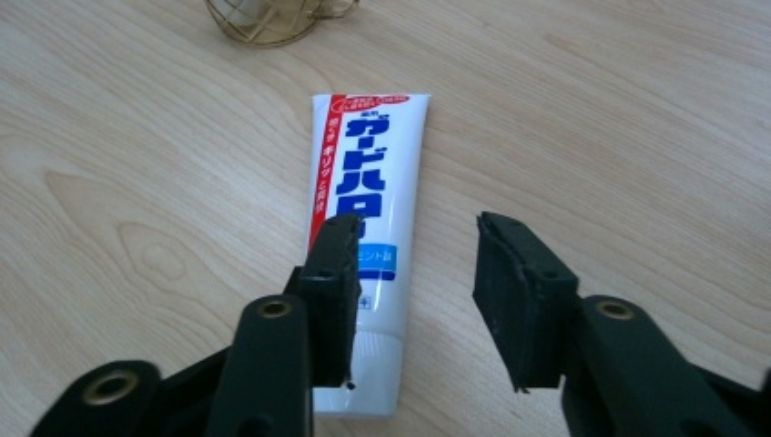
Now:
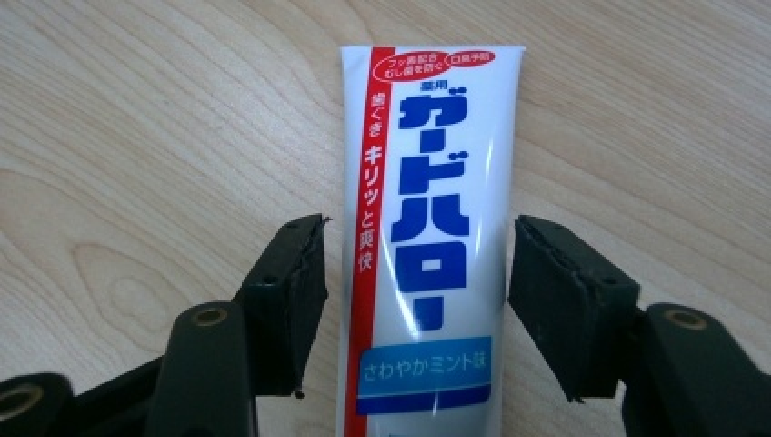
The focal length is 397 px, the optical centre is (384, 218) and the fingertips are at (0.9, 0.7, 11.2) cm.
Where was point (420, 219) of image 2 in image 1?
[354, 182]
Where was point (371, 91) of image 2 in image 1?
[330, 118]
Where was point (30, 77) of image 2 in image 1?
[99, 118]
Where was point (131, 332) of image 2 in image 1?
[155, 280]
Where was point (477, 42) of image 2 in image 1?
[400, 92]
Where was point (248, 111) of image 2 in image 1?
[249, 138]
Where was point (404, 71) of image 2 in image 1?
[351, 106]
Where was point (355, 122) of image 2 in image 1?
[318, 135]
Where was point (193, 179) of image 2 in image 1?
[209, 180]
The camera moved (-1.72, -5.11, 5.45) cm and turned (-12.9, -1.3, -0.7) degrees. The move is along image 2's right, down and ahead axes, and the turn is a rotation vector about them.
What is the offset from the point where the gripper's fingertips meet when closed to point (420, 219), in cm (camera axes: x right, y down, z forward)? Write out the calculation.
In image 1: (354, 182)
Lens distortion: small
With the camera's turn undone = (354, 182) rotated by (12.9, 1.3, 0.7) degrees = (363, 88)
Parallax in y = 88 - 219 = -131 px
Pixels from centre = 88 - 218 = -130 px
Depth = (focal length × move down - pixels from centre × move ahead) / parallax = (397 × (-5.11) - (-130) × 5.45) / (-131) = (-2028.67 - (-708.5)) / (-131) = -1320.17 / (-131) = 10.1 cm
Right of the camera = (x - centre x) × depth / focal length = (420 - 384) × 10.1 / 397 = 0.9 cm
Down from the camera = (y - centre y) × depth / focal length = (219 - 218) × 10.1 / 397 = 0.0 cm
Offset = (right, down, depth) - fingertips = (0.9, 0.0, 10.1) - (0.9, 0.7, 11.2) = (0.0, -0.7, -1.1) cm
Would the fingertips close on that exact spot? yes
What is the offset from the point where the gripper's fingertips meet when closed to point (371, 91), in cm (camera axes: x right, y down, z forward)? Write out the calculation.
In image 1: (330, 118)
Lens distortion: small
With the camera's turn undone = (330, 118) rotated by (12.9, 1.3, 0.7) degrees = (337, 15)
Parallax in y = 15 - 91 = -76 px
Pixels from centre = 15 - 218 = -203 px
Depth = (focal length × move down - pixels from centre × move ahead) / parallax = (397 × (-5.11) - (-203) × 5.45) / (-76) = (-2028.67 - (-1106.35)) / (-76) = -922.32 / (-76) = 12.1 cm
Right of the camera = (x - centre x) × depth / focal length = (371 - 384) × 12.1 / 397 = -0.4 cm
Down from the camera = (y - centre y) × depth / focal length = (91 - 218) × 12.1 / 397 = -3.9 cm
Offset = (right, down, depth) - fingertips = (-0.4, -3.9, 12.1) - (0.9, 0.7, 11.2) = (-1.3, -4.6, 0.9) cm
Would the fingertips close on that exact spot? no
